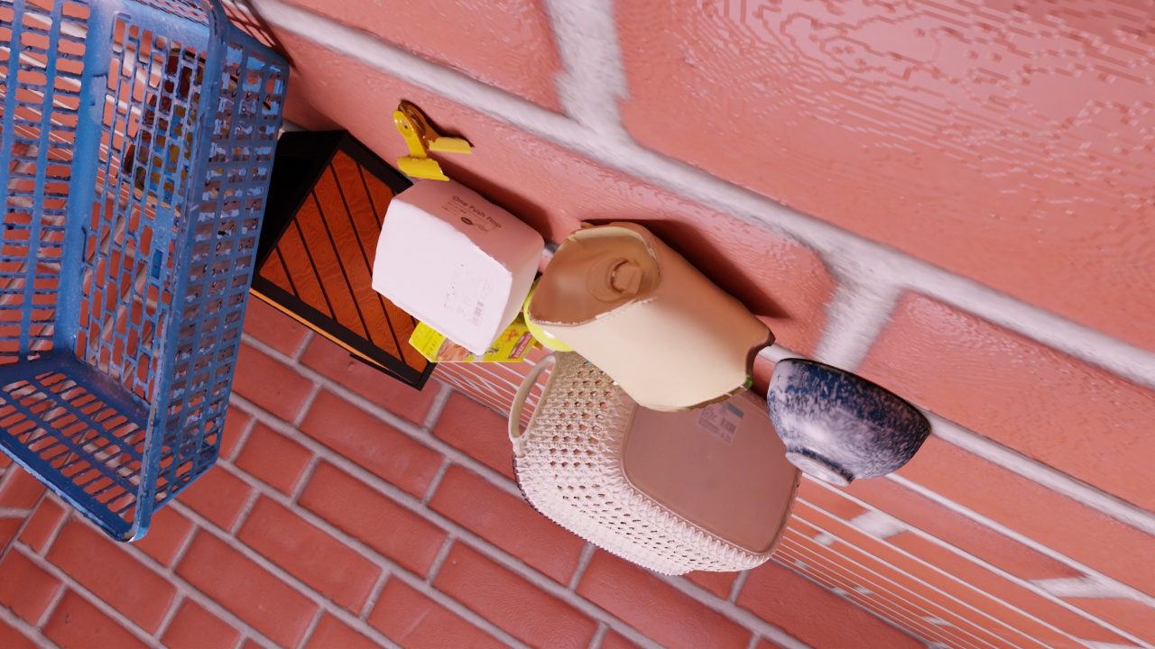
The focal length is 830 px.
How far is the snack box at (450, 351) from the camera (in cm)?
71.0
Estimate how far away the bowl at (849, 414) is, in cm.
58.8
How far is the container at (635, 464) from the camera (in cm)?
72.9
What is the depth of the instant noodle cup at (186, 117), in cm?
68.3
